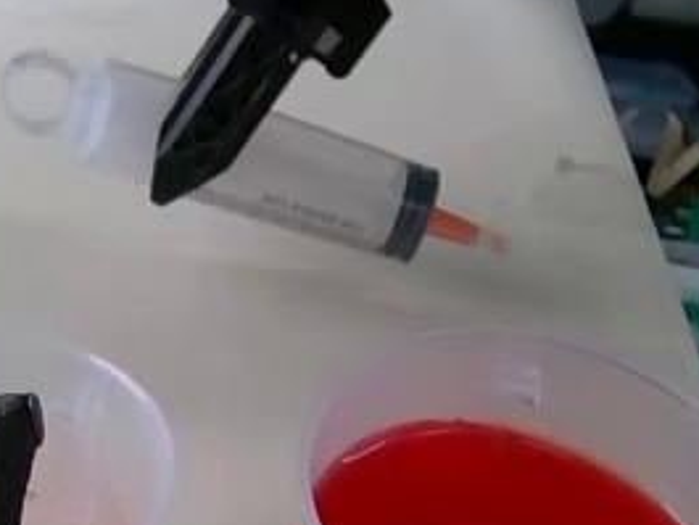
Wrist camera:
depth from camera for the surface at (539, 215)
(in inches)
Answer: 18.7 in
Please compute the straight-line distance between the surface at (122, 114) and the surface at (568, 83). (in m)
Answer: 0.328 m
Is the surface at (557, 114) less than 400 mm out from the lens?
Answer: No
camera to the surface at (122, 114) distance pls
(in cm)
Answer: 34.6 cm
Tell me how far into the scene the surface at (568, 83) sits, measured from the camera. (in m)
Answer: 0.603 m
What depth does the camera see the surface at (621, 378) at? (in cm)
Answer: 22.2 cm
